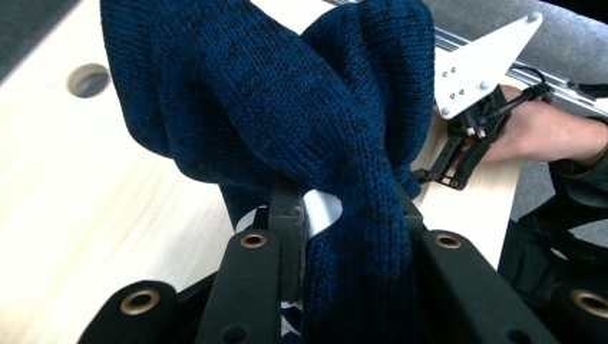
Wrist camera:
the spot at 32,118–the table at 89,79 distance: 3 in
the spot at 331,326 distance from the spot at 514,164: 15 in
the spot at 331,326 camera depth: 3 in
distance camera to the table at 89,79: 15 in
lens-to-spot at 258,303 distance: 2 in
